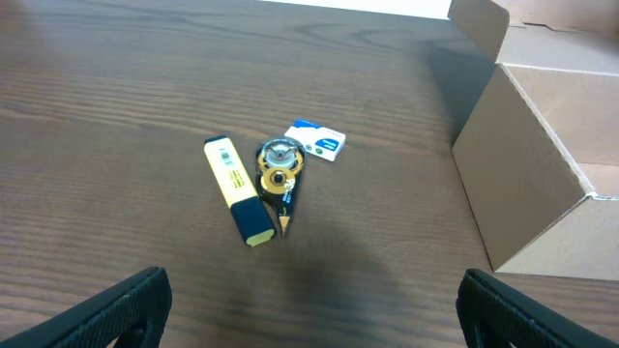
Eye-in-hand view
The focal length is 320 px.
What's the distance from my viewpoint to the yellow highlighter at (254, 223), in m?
0.235 meters
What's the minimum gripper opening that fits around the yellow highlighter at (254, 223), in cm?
2.4 centimeters
